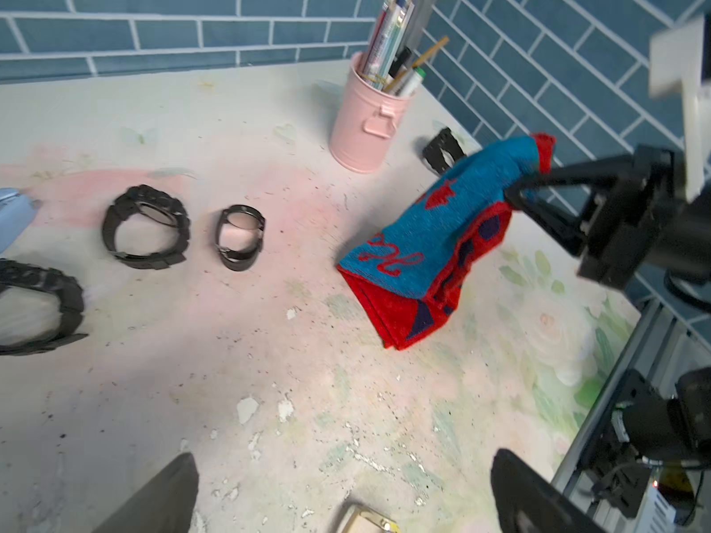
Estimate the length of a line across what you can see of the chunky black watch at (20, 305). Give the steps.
Actual span ≈ 7.3 cm
Opposite edges: (20, 263), (22, 355)
Span in the image = √((22 - 20)² + (355 - 263)²) = 92 px
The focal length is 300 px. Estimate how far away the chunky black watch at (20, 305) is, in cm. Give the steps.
Depth = focal length × actual span / span in the image = 300 × 7.3 / 92 = 23.8 cm
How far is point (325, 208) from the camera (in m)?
0.41
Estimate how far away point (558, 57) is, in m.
0.53
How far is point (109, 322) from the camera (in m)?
0.27
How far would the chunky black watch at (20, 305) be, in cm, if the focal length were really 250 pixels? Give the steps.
Depth = focal length × actual span / span in the image = 250 × 7.3 / 92 = 19.8 cm
